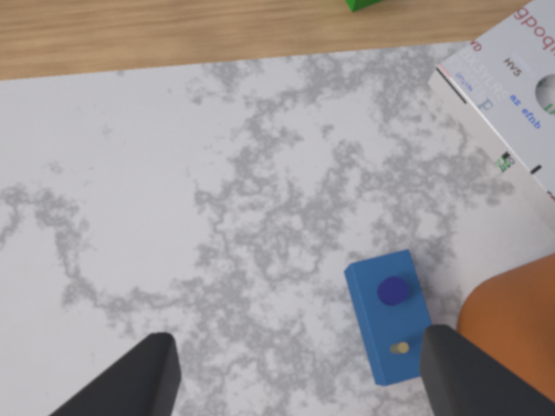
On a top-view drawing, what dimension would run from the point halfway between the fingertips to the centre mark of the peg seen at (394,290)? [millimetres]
63 millimeters

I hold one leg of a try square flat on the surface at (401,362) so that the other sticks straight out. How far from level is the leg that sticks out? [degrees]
90 degrees

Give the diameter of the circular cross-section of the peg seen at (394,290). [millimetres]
14 millimeters

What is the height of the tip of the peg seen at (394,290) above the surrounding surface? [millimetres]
8 millimeters

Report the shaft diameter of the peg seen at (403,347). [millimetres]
5 millimeters

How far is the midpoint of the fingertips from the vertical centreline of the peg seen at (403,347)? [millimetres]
55 millimeters

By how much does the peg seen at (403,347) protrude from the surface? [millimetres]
16 millimeters

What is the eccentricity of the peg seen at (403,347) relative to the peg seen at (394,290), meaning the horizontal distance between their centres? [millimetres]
28 millimeters

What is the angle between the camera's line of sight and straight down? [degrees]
17 degrees

